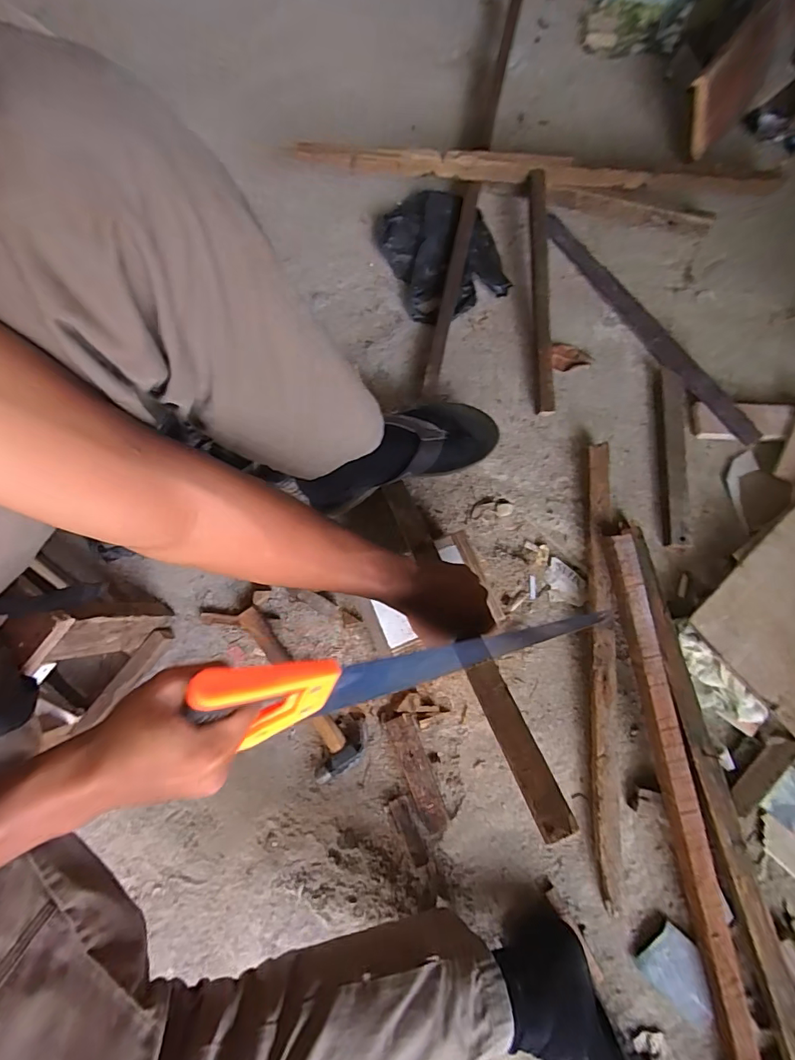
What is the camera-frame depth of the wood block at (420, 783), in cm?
60.3
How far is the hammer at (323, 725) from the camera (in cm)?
62.4
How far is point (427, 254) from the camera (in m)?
0.691
